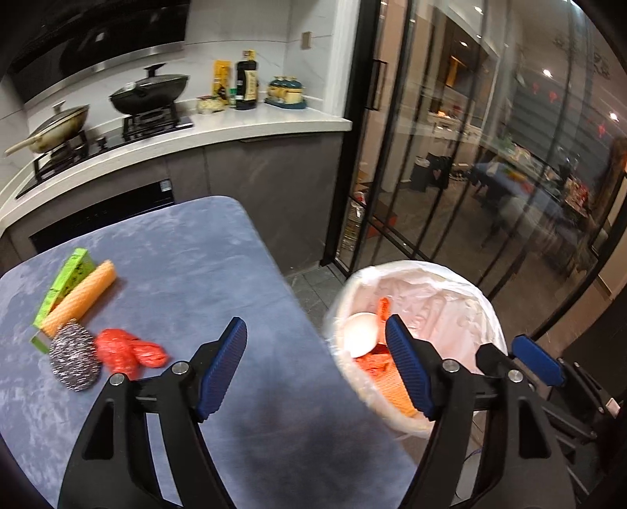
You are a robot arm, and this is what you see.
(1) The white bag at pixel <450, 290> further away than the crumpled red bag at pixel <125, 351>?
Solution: yep
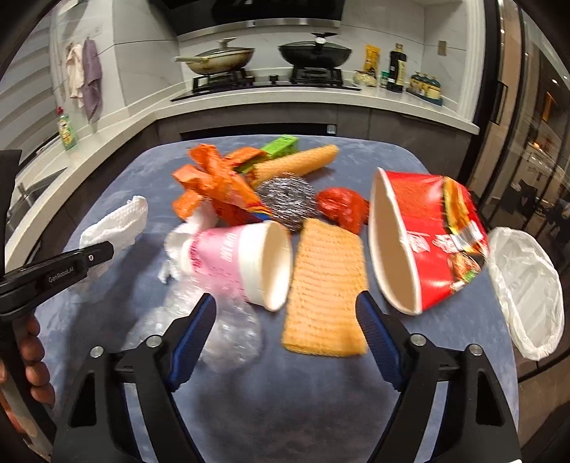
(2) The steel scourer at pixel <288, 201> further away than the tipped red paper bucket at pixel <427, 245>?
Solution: yep
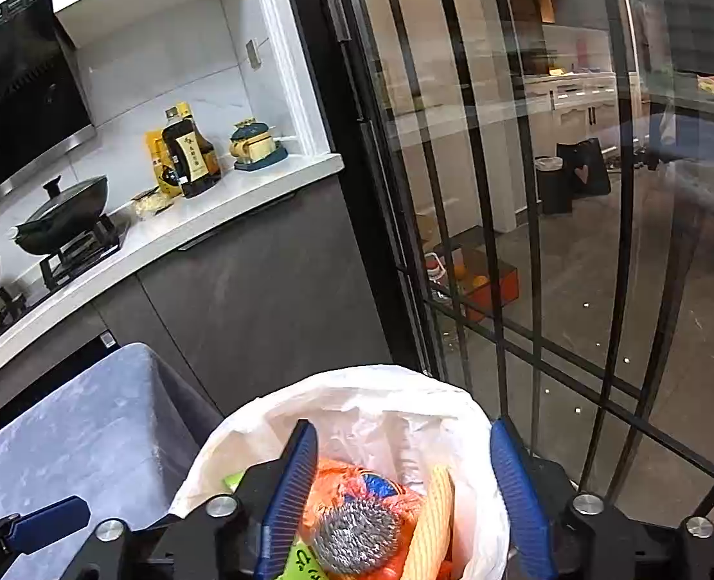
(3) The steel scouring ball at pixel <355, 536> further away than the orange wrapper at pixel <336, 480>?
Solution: nope
